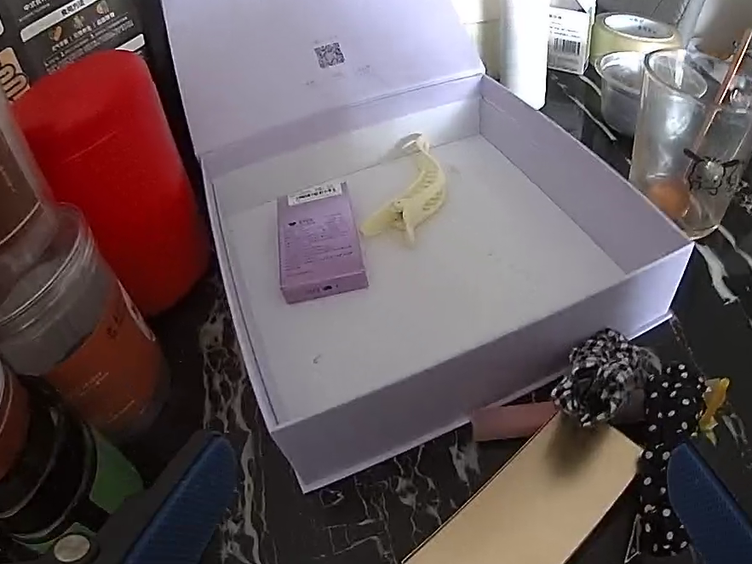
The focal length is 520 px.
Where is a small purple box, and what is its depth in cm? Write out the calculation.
Pixel: (318, 232)
Opposite edges: (278, 250), (357, 233)
Span in pixels = sqrt((357 - 278)^2 + (250 - 233)^2) = 81 px
True span ≈ 5.0 cm
Depth = focal length * true span / span in pixels = 520 * 5.0 / 81 = 32.1 cm
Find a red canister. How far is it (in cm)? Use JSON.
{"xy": [95, 123], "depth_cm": 20.9}
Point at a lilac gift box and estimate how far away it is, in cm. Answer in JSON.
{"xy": [318, 39], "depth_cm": 34.7}
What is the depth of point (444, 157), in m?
0.39
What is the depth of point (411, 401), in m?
0.21
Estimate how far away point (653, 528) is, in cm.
16.6
